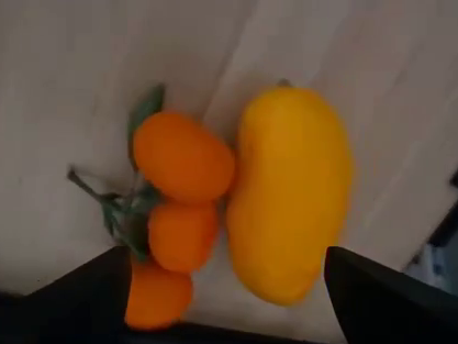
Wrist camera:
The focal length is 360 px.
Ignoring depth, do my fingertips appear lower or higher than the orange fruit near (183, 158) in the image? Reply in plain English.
In the image, the fingertips appear lower than the orange fruit near (183, 158).
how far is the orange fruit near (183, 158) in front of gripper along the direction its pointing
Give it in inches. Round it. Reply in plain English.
Along the tool axis, the orange fruit near (183, 158) sits beyond the tool tip by 2 inches.
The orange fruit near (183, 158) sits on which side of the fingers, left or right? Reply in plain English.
To line up with the orange fruit near (183, 158), the gripper must shift left.
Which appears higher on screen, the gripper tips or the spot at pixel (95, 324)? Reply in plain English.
The gripper tips are higher in the image.
